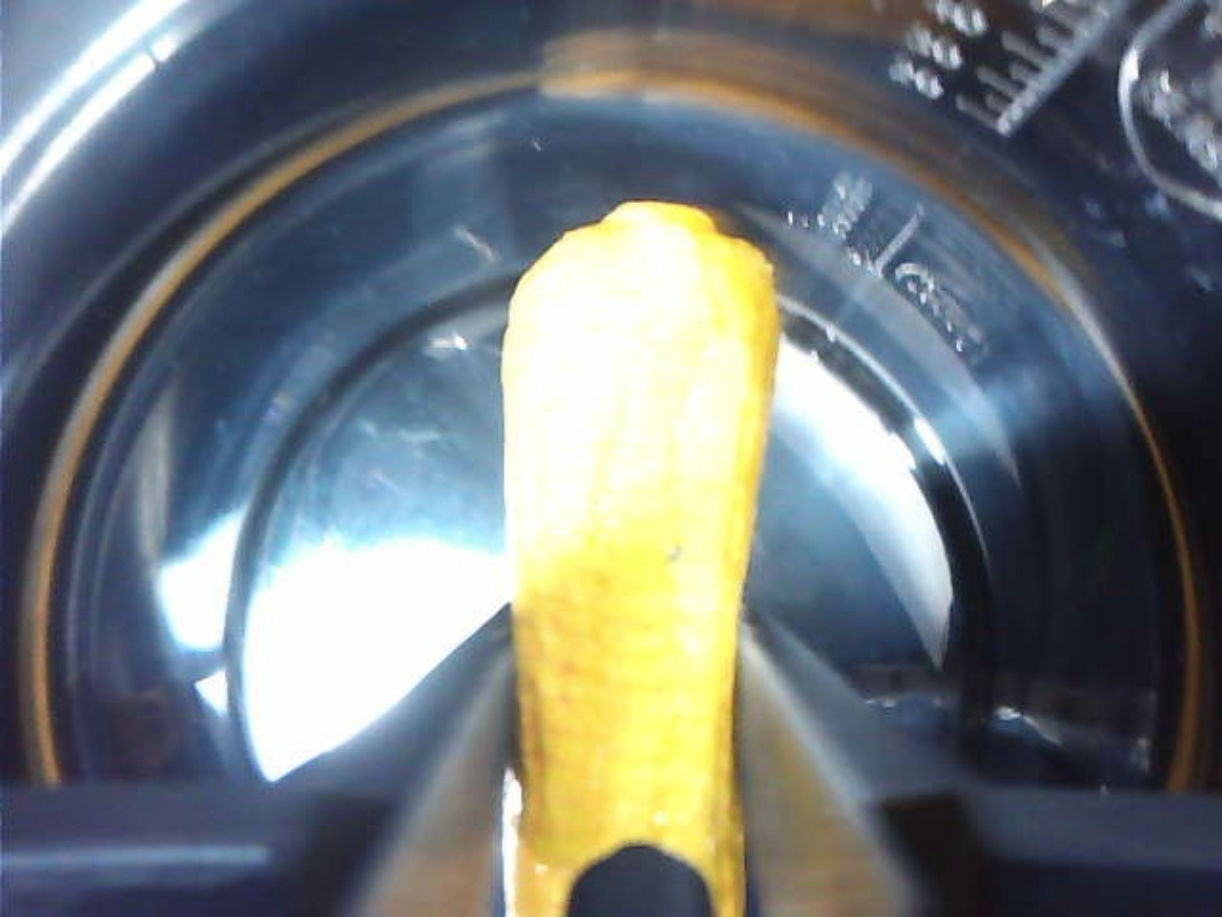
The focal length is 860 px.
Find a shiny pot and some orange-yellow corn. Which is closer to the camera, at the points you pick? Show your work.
Shiny pot: at (991, 572), depth ≈ 16.3 cm
Orange-yellow corn: at (640, 459), depth ≈ 10.6 cm
Comparison: 10.6 < 16.3
Closer: orange-yellow corn
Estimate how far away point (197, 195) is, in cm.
12.8
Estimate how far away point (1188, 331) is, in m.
0.125
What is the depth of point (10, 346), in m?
0.122
